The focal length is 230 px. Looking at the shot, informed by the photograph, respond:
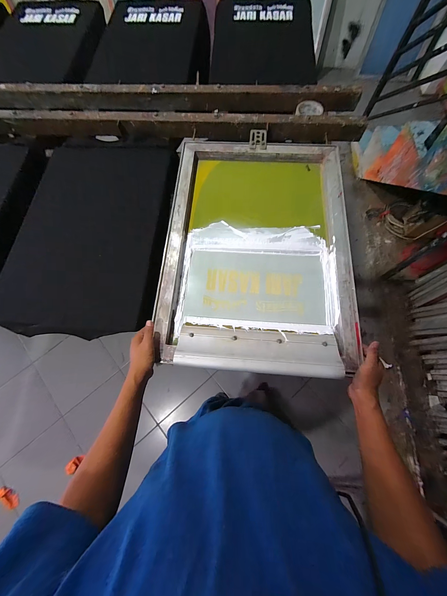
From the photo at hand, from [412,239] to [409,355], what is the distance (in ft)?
2.264

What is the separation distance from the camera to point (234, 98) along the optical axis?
800 millimetres

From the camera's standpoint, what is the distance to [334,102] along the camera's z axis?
75.7 cm

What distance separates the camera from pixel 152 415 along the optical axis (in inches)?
50.71

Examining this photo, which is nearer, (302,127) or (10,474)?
(302,127)

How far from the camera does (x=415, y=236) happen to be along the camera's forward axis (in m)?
1.389

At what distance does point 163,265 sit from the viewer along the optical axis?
1.934ft

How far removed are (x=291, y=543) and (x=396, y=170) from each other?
180.0 centimetres

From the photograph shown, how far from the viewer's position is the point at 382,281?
55.59 inches

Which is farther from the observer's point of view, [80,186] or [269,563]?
[80,186]

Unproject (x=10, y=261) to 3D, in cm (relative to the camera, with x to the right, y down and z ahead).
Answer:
(-58.2, -10.0, 62.8)

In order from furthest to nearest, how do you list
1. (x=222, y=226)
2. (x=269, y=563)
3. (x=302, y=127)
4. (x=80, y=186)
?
(x=80, y=186) > (x=302, y=127) > (x=222, y=226) > (x=269, y=563)

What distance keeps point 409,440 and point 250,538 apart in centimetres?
141.8

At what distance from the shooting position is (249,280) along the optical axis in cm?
60.4

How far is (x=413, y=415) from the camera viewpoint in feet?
4.104

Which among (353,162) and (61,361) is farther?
(353,162)

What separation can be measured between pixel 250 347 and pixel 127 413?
27.3 centimetres

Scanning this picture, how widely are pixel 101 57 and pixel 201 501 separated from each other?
150.4cm

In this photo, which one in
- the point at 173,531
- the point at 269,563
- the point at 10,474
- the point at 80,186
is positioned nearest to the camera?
the point at 269,563

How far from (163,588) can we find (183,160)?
818 millimetres

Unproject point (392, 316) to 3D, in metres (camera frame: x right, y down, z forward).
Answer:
(1.009, 0.109, 1.376)

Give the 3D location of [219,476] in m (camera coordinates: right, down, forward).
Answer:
(-0.005, 0.205, 0.264)

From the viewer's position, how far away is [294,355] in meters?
0.489
